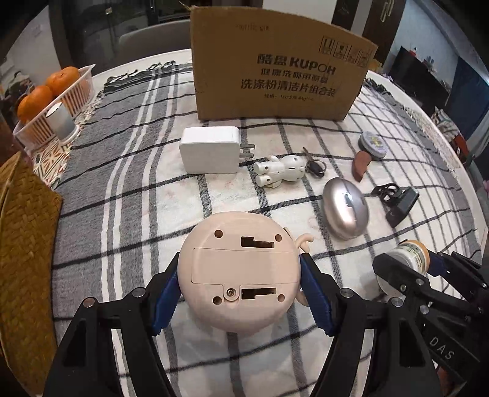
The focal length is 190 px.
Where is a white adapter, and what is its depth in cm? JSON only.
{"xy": [207, 149], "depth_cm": 15.8}
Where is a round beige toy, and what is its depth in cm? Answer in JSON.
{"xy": [240, 266], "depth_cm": 9.0}
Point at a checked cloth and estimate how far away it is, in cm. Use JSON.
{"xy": [131, 204], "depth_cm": 16.6}
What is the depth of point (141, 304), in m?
0.07
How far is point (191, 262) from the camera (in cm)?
8.6
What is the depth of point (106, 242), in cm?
14.5
